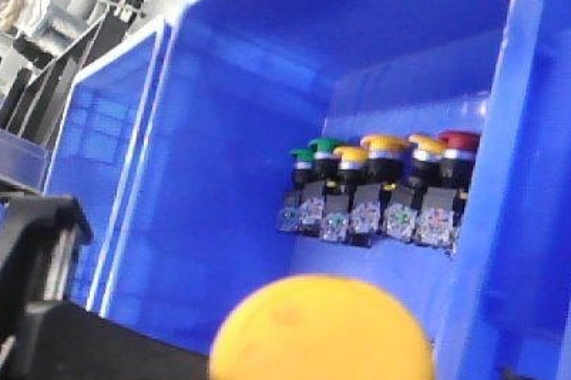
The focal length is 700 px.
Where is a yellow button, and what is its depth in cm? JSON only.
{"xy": [321, 366], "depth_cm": 10.0}
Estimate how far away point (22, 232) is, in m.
0.187
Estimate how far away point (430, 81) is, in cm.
54.1
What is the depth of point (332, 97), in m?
0.655
